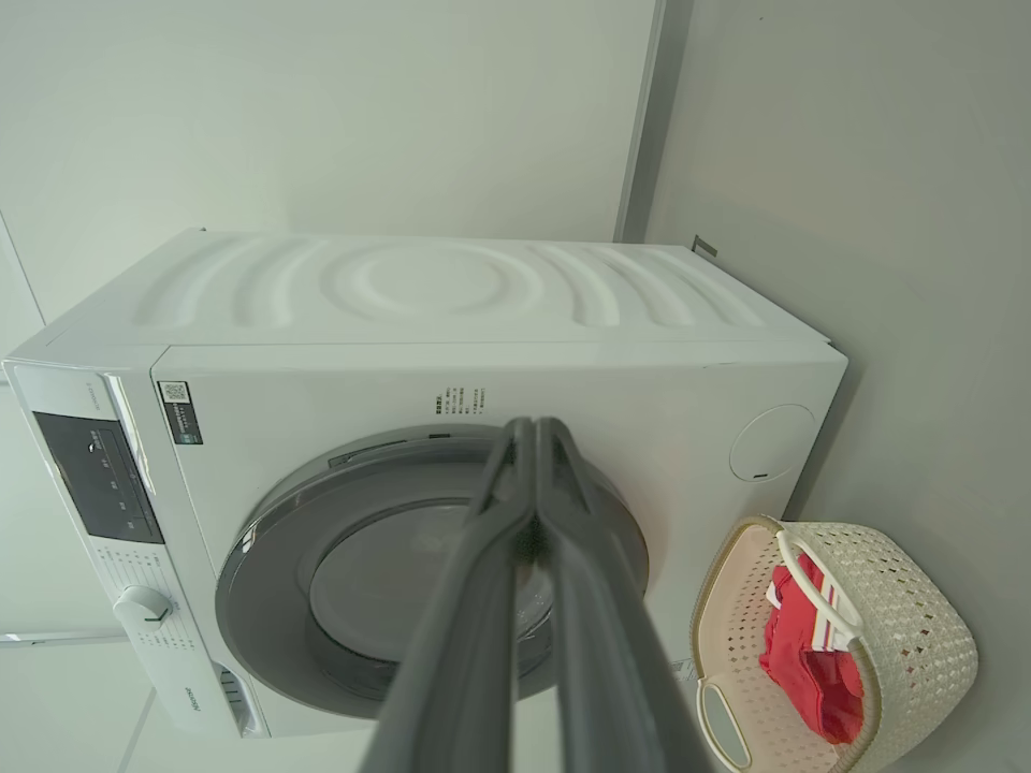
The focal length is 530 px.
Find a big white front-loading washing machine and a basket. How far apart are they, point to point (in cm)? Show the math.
Big white front-loading washing machine: pixel (275, 390), depth ≈ 45.9 cm
Basket: pixel (910, 645), depth ≈ 43.4 cm
Gap across the image ≈ 58.5 cm
Depth gap = 45.9 - 43.4 = 2.5 cm
Distance = sqrt(gap across the image^2 + depth gap^2) = sqrt(58.5^2 + 2.5^2) = 58.6 cm
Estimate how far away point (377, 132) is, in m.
0.892
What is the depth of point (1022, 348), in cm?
41.0
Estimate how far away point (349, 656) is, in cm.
62.6
